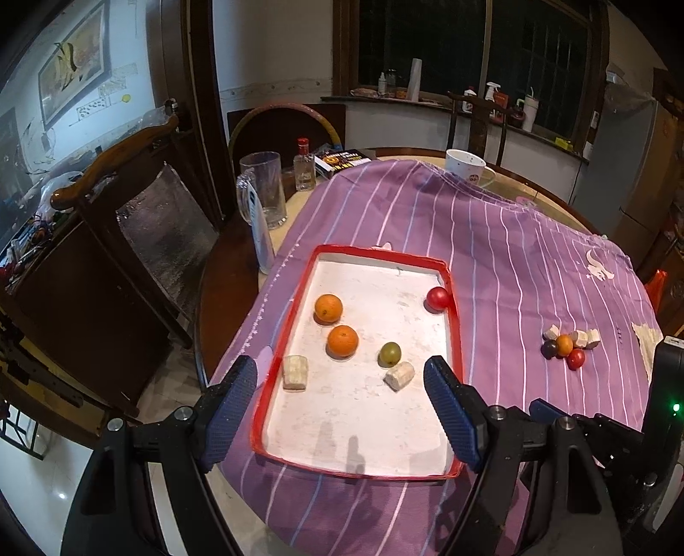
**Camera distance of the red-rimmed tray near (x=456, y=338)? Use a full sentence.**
The camera sees the red-rimmed tray near (x=456, y=338) at a depth of 11.4 in.

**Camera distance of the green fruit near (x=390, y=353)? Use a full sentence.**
The camera sees the green fruit near (x=390, y=353) at a depth of 11.0 in.

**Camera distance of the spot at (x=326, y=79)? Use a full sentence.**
The camera sees the spot at (x=326, y=79) at a depth of 47.8 in.

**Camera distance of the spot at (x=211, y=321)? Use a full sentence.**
The camera sees the spot at (x=211, y=321) at a depth of 14.5 in.

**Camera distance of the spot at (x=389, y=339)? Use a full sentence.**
The camera sees the spot at (x=389, y=339) at a depth of 12.4 in.

